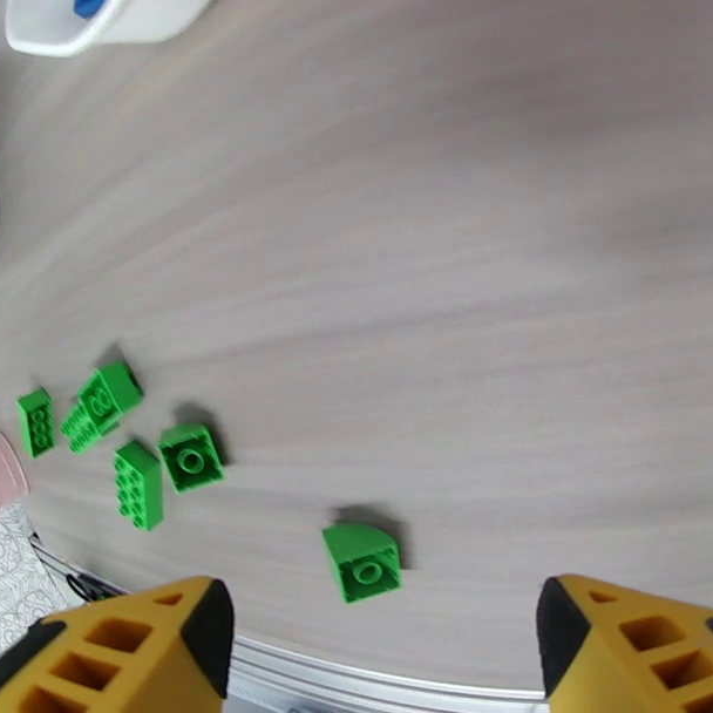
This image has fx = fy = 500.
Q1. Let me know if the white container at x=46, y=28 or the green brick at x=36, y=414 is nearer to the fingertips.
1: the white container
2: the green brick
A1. 1

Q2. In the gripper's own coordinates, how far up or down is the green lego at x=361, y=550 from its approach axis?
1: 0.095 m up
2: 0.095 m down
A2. 2

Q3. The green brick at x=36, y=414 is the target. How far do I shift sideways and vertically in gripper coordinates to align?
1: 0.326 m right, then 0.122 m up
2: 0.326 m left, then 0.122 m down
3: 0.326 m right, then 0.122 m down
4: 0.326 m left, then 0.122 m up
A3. 2

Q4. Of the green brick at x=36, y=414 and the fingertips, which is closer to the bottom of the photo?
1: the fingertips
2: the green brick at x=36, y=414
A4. 1

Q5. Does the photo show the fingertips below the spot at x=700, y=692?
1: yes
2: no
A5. 2

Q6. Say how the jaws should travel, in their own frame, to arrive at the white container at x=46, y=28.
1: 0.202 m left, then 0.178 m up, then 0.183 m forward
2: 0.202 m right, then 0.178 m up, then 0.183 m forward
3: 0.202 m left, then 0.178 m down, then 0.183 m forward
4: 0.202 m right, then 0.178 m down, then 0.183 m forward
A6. 1

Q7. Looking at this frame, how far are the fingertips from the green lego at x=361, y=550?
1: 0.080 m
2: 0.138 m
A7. 2

